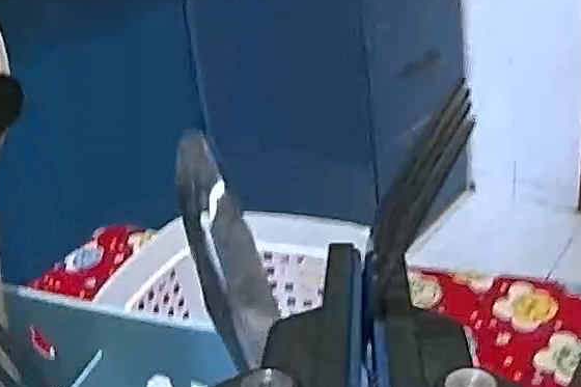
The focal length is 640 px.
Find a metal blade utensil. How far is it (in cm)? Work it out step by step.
Position in the image: (239, 296)
Edge pixels: (193, 259), (253, 239)
Span in the image = sqrt((253 - 193)^2 + (259 - 239)^2) = 63 px
Actual span ≈ 1.8 cm
Depth = focal length * actual span / span in the image = 640 * 1.8 / 63 = 18.3 cm
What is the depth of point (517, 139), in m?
1.51
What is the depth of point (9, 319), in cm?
20.8
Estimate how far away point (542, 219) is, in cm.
146.2
